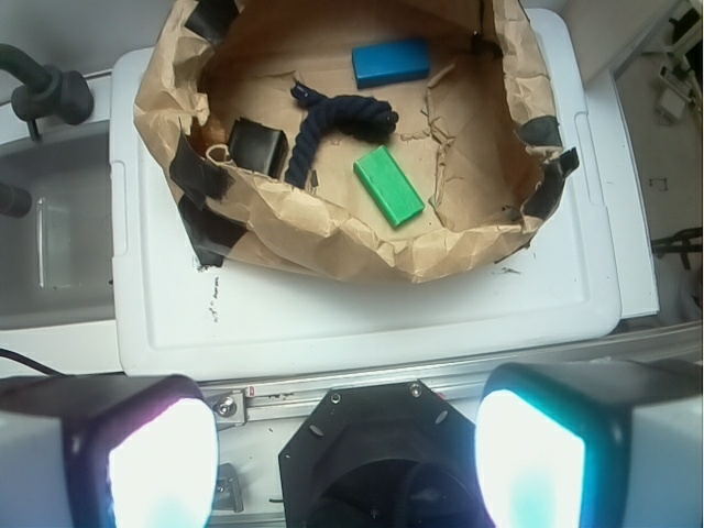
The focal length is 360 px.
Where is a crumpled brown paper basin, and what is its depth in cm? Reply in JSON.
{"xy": [331, 235], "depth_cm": 17.9}
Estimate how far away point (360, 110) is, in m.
0.267
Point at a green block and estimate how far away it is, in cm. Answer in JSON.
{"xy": [387, 185], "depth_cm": 28.5}
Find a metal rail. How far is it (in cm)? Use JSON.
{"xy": [287, 402], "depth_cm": 28.8}
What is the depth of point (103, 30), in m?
0.293
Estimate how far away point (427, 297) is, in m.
0.291
